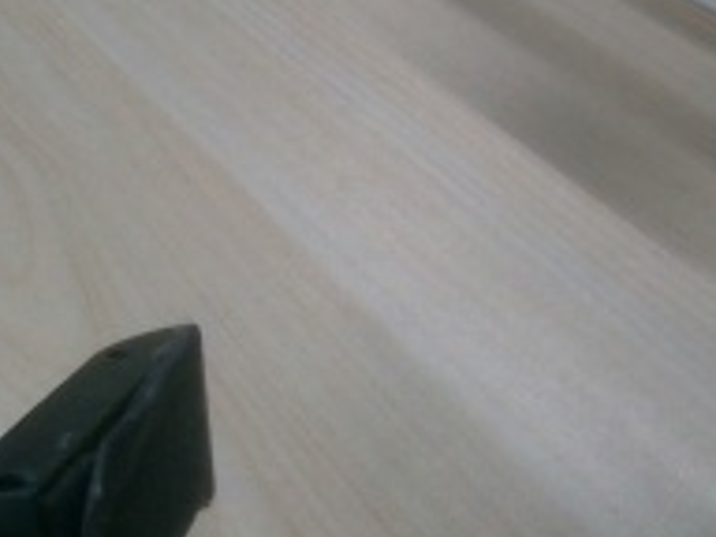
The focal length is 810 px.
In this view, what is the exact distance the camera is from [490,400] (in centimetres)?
14.4

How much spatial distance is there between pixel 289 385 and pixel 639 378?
2.55 inches

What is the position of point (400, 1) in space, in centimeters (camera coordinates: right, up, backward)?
(1.1, 6.6, -20.5)

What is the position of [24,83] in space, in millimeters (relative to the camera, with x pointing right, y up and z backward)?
(-83, 46, -216)

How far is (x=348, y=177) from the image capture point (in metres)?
0.18

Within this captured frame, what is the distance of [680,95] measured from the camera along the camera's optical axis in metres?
0.17

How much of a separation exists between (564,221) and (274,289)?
60mm

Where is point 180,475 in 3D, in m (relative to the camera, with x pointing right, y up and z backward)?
(-0.020, -0.023, -0.092)

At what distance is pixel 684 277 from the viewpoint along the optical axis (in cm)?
14.9

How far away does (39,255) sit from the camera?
0.604 ft

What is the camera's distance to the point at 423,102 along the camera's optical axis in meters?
0.19

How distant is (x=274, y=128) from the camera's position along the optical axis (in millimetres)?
190

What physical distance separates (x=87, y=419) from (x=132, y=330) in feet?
0.31

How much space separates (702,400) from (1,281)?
14.5 cm

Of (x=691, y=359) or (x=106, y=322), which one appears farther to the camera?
(x=106, y=322)

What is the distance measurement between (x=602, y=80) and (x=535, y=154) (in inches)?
1.01

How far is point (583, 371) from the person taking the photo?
0.14 metres

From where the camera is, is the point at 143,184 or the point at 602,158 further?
the point at 143,184

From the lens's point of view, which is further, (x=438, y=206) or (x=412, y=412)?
(x=438, y=206)

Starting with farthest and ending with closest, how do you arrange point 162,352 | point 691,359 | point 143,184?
1. point 143,184
2. point 691,359
3. point 162,352

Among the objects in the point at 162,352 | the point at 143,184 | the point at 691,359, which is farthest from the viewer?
the point at 143,184

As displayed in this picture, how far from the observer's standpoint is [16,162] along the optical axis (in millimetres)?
201

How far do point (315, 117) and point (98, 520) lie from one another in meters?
0.13
